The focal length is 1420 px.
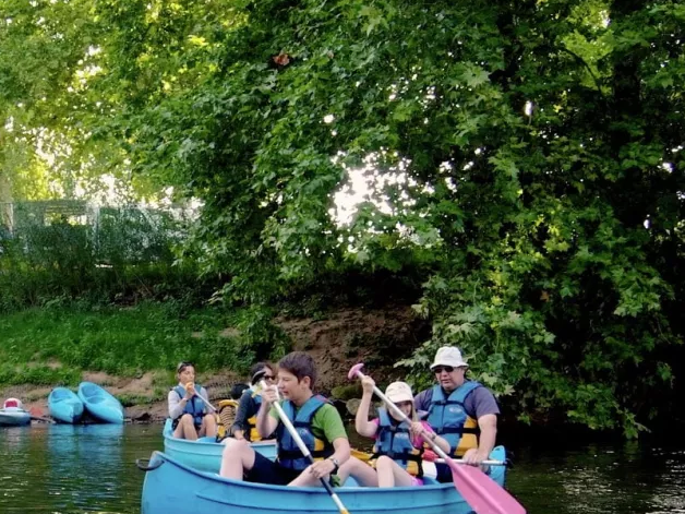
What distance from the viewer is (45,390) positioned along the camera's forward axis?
2789 centimetres

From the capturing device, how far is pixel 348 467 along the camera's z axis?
11774 millimetres

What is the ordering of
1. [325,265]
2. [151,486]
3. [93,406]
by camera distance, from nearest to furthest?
[151,486]
[325,265]
[93,406]

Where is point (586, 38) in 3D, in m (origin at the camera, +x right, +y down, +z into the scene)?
(3.22, -2.91, 19.95)

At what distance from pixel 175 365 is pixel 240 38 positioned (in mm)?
8840

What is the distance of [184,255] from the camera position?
73.7 feet

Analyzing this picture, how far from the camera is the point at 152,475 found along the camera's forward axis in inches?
387

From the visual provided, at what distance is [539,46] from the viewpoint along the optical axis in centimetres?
1929

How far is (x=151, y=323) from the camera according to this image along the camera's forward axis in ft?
98.0

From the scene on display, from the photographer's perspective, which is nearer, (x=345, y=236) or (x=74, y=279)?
(x=345, y=236)

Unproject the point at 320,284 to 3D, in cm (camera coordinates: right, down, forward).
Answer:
(-43, 52, 2703)

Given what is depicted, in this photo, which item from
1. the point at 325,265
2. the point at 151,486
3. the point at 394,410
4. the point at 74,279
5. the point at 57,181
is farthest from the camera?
the point at 57,181

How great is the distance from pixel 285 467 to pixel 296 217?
6376 mm

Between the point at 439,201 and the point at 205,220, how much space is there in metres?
4.66

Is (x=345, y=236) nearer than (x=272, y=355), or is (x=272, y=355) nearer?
(x=345, y=236)

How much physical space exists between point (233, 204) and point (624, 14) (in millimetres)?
5911

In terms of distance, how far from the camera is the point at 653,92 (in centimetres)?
1983

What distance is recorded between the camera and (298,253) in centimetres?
1770

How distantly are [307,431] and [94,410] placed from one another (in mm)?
14948

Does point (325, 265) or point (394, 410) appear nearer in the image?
point (394, 410)

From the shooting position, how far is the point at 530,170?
18.6 metres

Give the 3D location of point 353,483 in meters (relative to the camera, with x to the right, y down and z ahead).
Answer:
(0.10, 1.89, 11.80)

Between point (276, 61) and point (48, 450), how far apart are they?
21.3ft
